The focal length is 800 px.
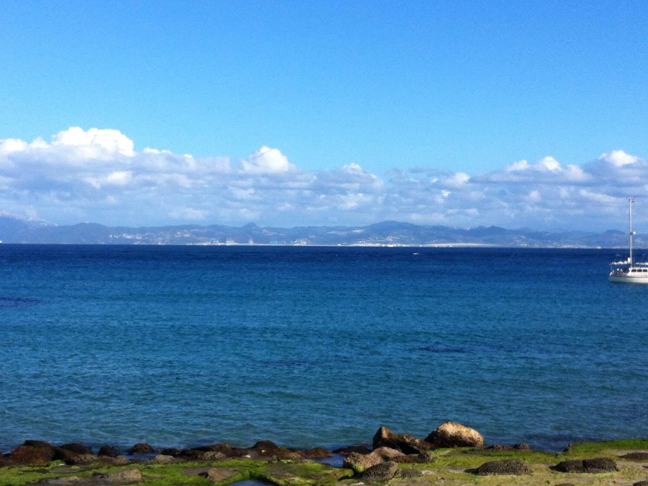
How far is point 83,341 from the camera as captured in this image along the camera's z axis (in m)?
43.0

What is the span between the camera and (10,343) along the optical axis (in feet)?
137

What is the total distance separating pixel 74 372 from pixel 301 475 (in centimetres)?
1841

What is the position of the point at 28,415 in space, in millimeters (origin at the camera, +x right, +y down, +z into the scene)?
(-9646, 5633, 26024)

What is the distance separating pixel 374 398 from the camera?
2950 cm

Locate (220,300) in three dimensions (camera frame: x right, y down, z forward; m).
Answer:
(-9.41, 5.21, 72.66)

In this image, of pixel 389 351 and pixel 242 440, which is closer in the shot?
pixel 242 440

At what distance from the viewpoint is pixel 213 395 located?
1160 inches

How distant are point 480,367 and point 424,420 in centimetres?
1034

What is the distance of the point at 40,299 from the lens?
70.7 metres

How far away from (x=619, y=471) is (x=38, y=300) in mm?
60407

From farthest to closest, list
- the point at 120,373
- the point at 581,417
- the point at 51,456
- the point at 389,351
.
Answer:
the point at 389,351 → the point at 120,373 → the point at 581,417 → the point at 51,456

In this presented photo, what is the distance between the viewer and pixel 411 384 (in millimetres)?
32139

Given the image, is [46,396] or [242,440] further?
[46,396]

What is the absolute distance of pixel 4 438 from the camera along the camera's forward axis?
23201 millimetres

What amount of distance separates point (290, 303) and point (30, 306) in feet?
71.1

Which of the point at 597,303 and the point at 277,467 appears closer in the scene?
the point at 277,467

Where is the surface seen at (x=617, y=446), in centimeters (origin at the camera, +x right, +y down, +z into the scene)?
(805, 559, 2219)

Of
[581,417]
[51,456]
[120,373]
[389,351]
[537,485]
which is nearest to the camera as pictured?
[537,485]

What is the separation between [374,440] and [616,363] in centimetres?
1990

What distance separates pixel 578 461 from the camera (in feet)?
61.1

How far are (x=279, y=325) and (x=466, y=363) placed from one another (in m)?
18.3

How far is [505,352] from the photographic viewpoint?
40322mm
